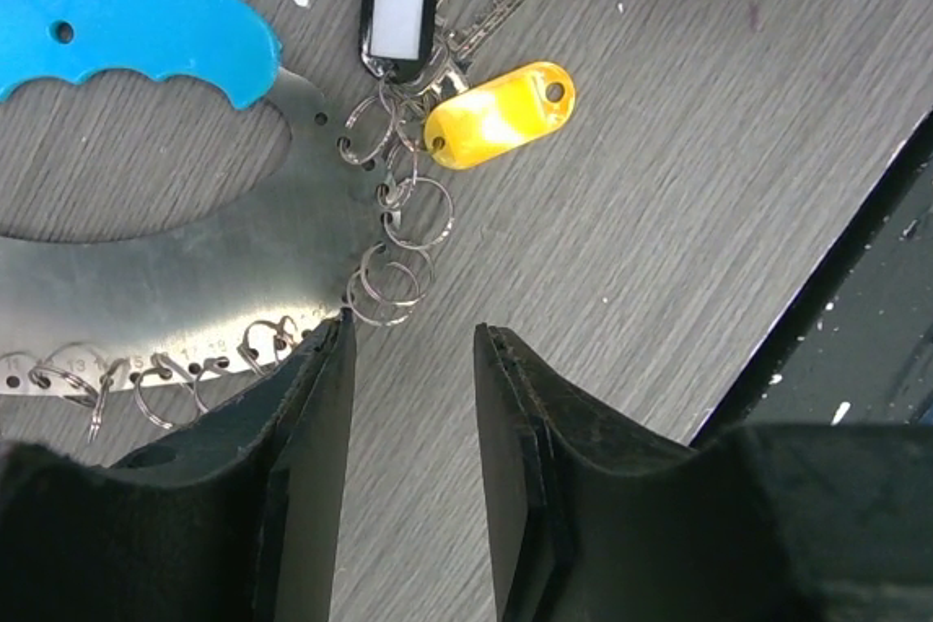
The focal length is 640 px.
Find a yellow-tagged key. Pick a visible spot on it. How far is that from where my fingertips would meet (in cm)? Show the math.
Where the fingertips would meet: pixel (416, 339), depth: about 14.9 cm
Yellow-tagged key: pixel (521, 106), depth: about 19.4 cm
Ahead = object depth - fingertip depth = 19.4 - 14.9 = 4.5 cm
Right of the fingertips: about 3.1 cm
Down from the fingertips: about -6.5 cm
Total distance = sqrt(ahead^2 + right^2 + down^2) = sqrt(4.5^2 + 3.1^2 + (-6.5)^2) = 8.5 cm
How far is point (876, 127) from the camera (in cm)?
20.8
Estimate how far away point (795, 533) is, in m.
0.032
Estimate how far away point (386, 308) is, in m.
0.209
